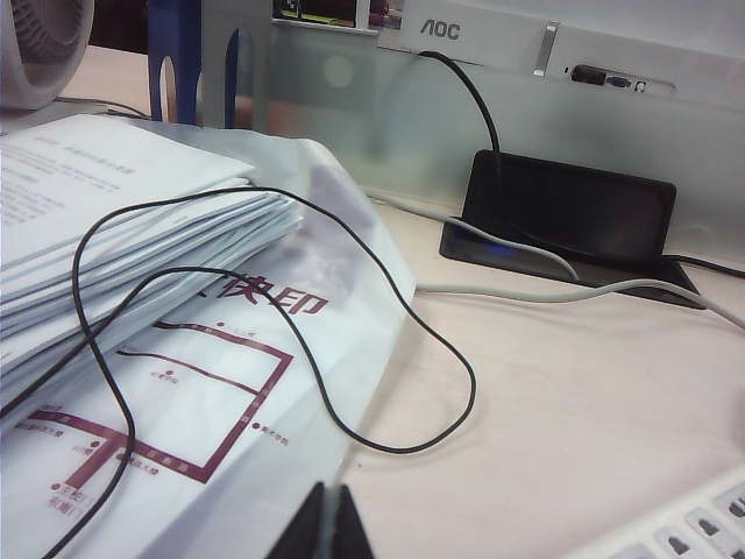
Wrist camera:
Prompt: With depth held fixed, what translation aligns the gripper with the power strip at 702,524?
Response: 0.158 metres to the right / 0.140 metres down

Prompt: Would the power strip at 702,524 remain out ahead of the end effector after it moves 0.2 metres forward?
Response: no

